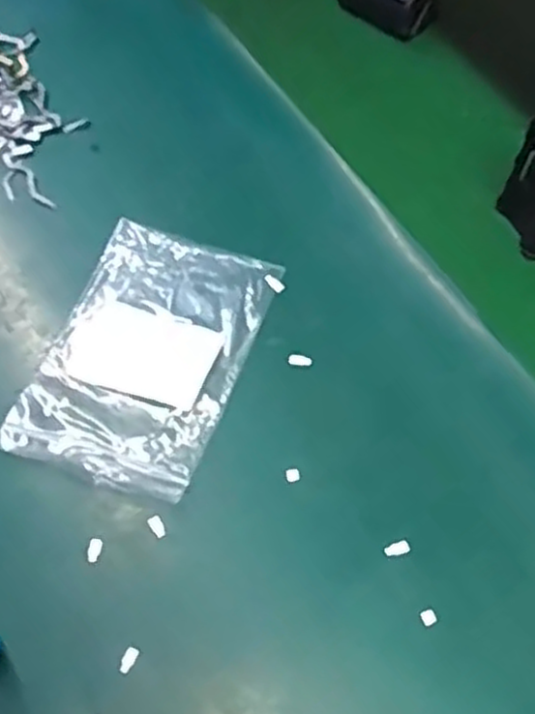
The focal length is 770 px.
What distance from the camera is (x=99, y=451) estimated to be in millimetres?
380

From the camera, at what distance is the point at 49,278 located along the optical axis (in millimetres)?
443

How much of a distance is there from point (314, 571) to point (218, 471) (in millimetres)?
68

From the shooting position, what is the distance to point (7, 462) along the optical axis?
378 millimetres

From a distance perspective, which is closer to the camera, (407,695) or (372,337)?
(407,695)

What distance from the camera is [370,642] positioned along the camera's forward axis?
1.106ft

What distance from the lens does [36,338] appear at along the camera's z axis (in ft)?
1.39

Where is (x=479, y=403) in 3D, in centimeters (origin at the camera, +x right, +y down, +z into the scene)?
(10.7, 2.4, 38.3)

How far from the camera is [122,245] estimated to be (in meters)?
0.45

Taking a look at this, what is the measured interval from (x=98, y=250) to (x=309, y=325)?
0.421 feet

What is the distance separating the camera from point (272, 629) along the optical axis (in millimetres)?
340

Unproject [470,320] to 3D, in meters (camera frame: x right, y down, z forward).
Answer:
(0.110, -0.019, 0.417)

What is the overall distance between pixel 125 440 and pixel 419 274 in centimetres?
18.2

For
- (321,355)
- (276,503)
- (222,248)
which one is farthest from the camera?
(222,248)

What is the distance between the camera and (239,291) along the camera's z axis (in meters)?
0.43

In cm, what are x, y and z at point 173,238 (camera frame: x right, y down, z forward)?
(-5.3, -6.7, 45.7)

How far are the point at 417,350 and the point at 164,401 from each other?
13.4 centimetres

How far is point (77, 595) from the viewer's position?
0.35 meters

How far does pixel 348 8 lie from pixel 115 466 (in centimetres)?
37.6

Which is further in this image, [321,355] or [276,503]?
[321,355]

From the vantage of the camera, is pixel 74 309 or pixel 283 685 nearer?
pixel 283 685

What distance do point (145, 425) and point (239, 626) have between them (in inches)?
4.40

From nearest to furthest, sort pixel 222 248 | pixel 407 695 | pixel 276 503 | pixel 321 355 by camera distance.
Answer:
1. pixel 407 695
2. pixel 276 503
3. pixel 321 355
4. pixel 222 248
